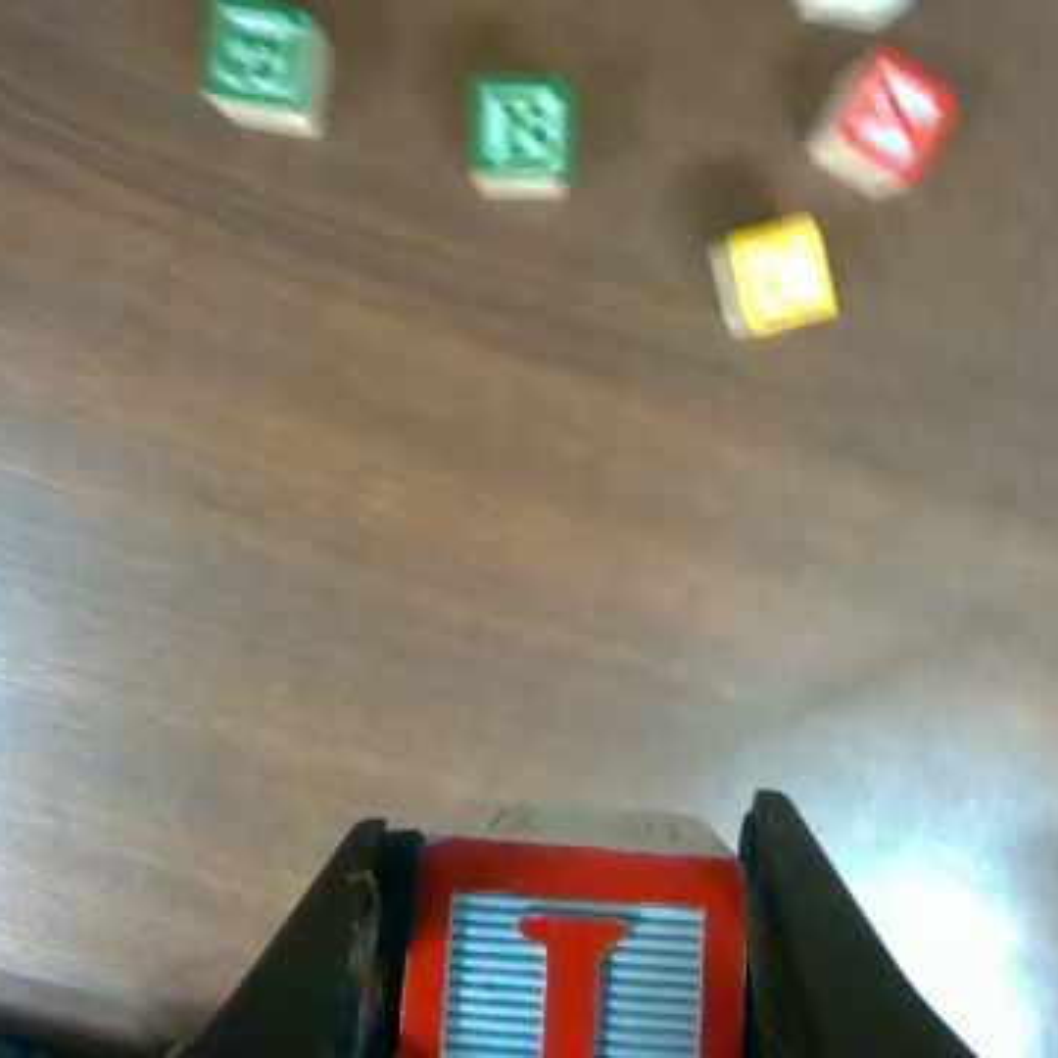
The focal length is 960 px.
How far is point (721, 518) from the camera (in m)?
0.361
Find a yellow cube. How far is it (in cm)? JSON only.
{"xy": [771, 254], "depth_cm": 31.6}
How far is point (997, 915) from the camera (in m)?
0.399
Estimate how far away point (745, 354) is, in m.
0.351
